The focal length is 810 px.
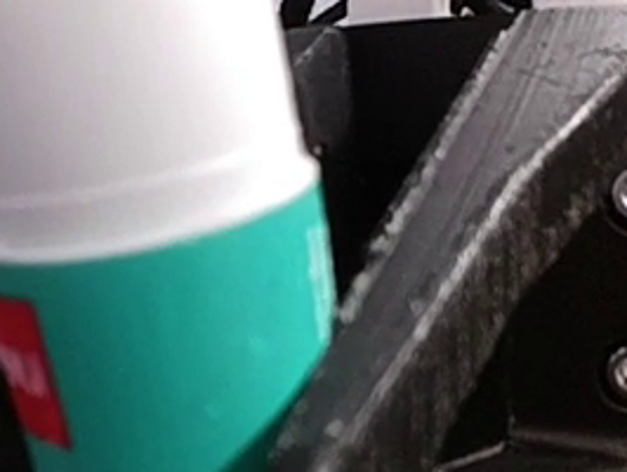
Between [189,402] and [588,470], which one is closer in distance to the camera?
[189,402]

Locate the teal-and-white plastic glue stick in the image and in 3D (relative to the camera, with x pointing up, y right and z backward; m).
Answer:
(144,366), at (-0.008, -0.010, -0.045)

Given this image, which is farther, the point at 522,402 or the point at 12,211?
the point at 522,402

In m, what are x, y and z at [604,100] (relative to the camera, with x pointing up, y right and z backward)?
(0.013, 0.029, -0.076)

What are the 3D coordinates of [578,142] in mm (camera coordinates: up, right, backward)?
(9, 25, -73)

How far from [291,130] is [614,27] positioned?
5.5 centimetres

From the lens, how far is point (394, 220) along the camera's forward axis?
64mm

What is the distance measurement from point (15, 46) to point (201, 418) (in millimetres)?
24

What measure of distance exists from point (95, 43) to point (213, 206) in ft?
0.038

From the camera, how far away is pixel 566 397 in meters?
0.096

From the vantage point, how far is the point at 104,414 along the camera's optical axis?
46 mm

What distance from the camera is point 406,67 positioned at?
4.55 inches

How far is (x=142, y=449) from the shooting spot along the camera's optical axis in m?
0.046

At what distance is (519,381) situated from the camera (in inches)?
3.86

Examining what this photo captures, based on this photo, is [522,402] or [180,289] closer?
[180,289]

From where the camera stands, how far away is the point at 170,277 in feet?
0.148

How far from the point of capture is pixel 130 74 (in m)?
0.045

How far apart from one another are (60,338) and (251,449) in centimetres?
1.3
